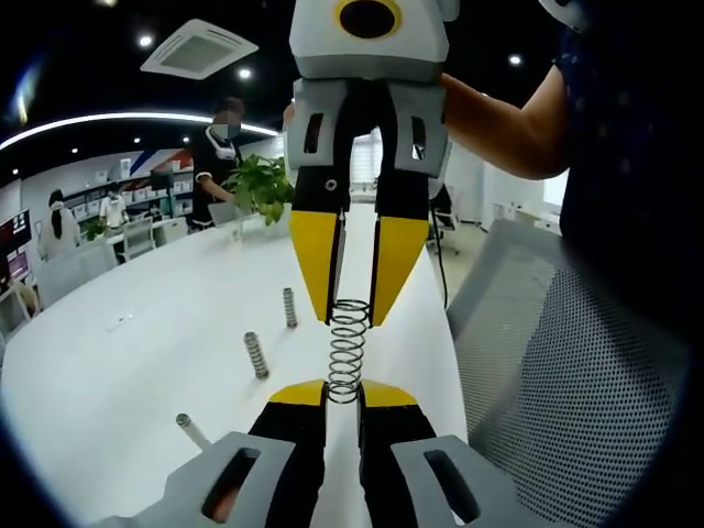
Which is closer: the point at <344, 458>, the point at <264, 384>? Answer in a sentence.
The point at <344, 458> and the point at <264, 384> differ in depth, and the closer of them is the point at <344, 458>.

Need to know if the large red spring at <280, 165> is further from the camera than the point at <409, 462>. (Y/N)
There isn't a large red spring in this view.

How far is the point at <413, 443> from me, looking through this camera? Tell me briefly.
Measured from the camera, the point at <413, 443> is 53mm away.

Locate a spring and estimate the distance from the camera (mm).
<254, 353>, 213mm

